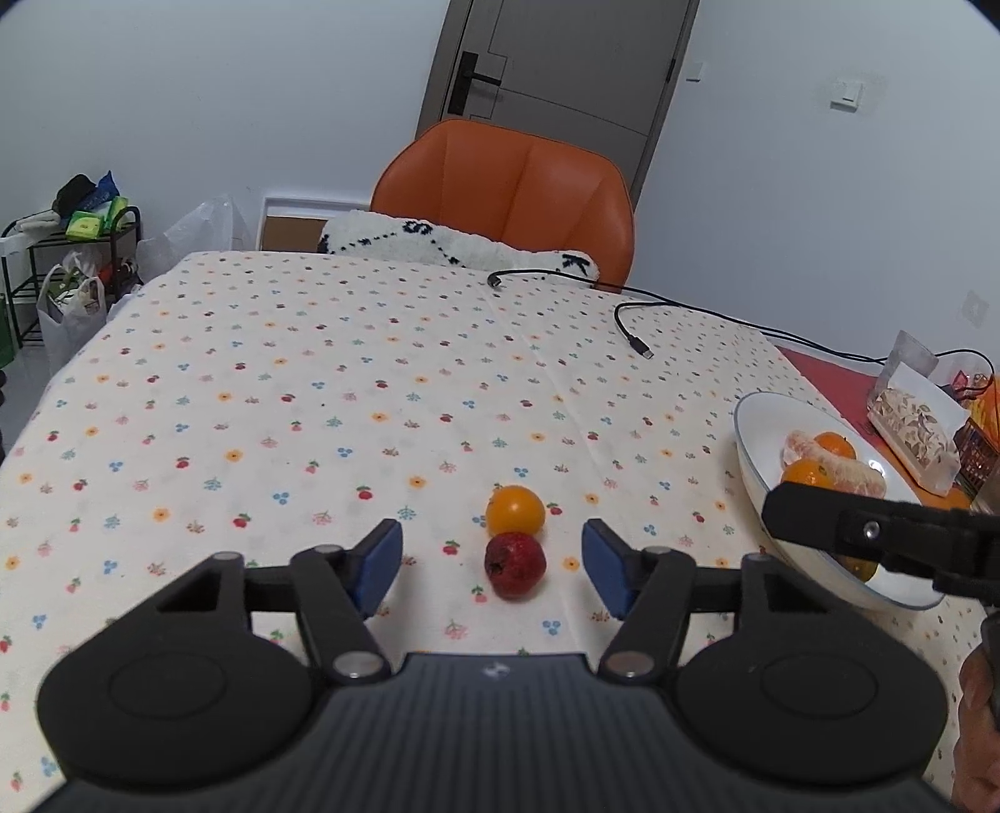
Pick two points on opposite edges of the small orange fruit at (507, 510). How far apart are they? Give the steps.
Actual size ≈ 2.5 cm
Endpoints: (485, 511), (545, 510)
Size in the image = √((545 - 485)² + (511 - 510)²) = 60 px
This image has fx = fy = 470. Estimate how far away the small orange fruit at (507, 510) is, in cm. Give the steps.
Depth = focal length × actual size / size in the image = 470 × 2.5 / 60 = 19.6 cm
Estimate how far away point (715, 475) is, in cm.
27.7
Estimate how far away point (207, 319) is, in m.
0.279
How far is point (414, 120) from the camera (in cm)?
132.6
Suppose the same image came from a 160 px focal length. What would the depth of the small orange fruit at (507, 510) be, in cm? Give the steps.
Depth = focal length × actual size / size in the image = 160 × 2.5 / 60 = 6.7 cm
